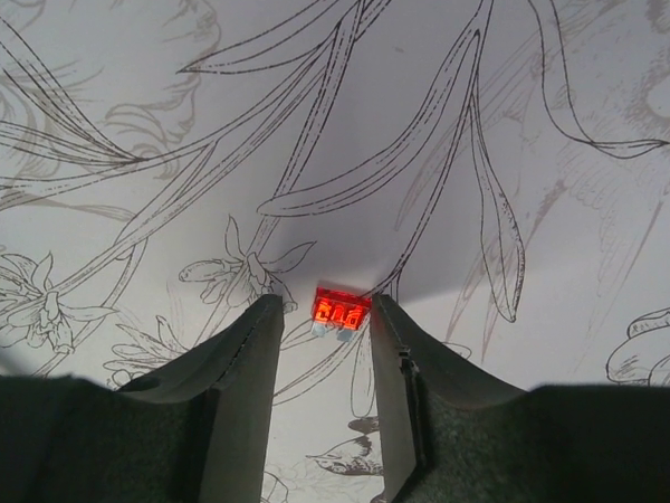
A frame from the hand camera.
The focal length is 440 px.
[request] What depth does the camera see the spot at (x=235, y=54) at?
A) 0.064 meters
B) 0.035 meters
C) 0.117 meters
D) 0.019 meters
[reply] C
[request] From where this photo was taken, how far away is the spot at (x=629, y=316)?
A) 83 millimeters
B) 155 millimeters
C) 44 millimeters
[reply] B
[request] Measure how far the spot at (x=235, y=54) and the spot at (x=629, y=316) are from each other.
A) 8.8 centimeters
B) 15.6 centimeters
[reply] B
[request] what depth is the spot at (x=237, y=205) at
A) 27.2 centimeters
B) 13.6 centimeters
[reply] B
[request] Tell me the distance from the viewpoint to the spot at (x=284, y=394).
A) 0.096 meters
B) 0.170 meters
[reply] B
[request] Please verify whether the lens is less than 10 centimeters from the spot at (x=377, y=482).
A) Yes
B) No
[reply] B
